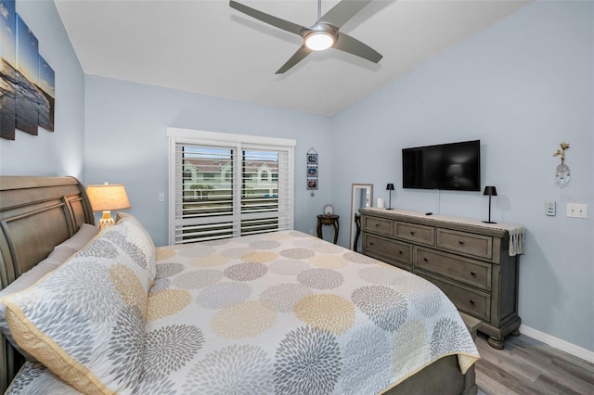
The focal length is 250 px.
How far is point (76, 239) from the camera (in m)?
1.468
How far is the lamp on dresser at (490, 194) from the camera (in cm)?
233.6
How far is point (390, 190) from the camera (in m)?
3.434
